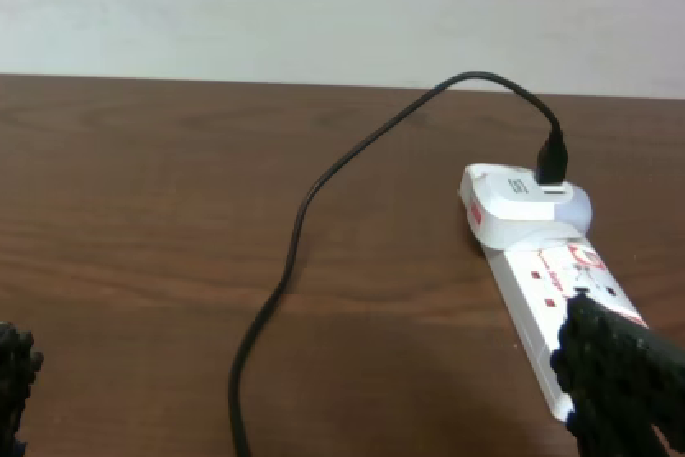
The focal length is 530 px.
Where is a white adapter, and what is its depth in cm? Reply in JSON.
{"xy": [528, 217], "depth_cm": 32.2}
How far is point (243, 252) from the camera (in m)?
0.369
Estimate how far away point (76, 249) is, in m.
0.369
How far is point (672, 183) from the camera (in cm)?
44.8
